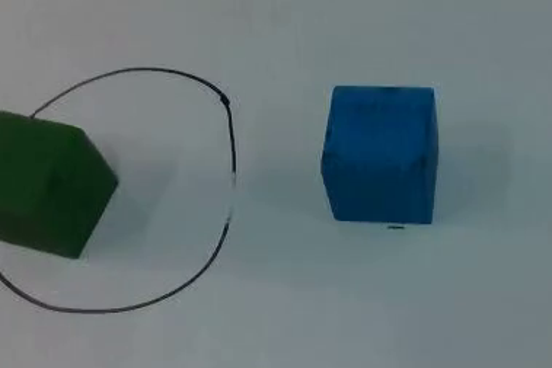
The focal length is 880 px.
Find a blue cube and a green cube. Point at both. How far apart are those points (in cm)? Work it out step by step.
Blue cube: at (380, 141), depth: about 41.7 cm
Green cube: at (34, 181), depth: about 43.1 cm
Offset across the image: about 16.8 cm
Depth offset = 43.1 - 41.7 = 1.4 cm
Total distance = sqrt(offset across the image^2 + depth offset^2) = sqrt(16.8^2 + 1.4^2) = 16.9 cm
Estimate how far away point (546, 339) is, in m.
0.415
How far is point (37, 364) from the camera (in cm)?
43.9
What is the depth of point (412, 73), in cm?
50.6
